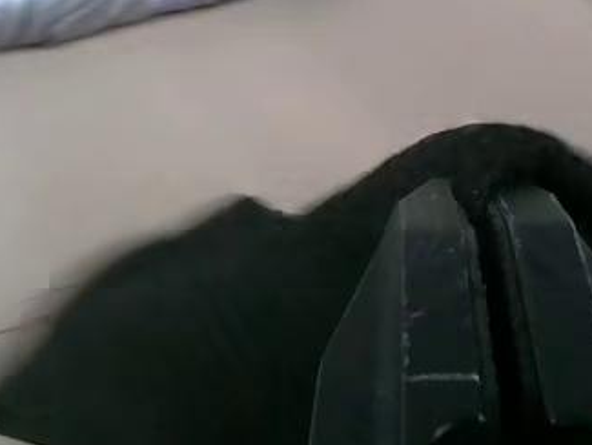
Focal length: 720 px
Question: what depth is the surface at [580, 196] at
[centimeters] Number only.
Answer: 10.1

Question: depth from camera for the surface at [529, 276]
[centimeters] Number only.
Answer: 6.7

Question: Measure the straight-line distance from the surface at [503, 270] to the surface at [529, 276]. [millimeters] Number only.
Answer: 4

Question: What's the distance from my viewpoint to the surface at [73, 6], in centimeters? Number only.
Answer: 30.1

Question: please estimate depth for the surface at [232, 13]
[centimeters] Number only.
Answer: 34.7

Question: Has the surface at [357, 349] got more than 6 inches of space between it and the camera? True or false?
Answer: False.

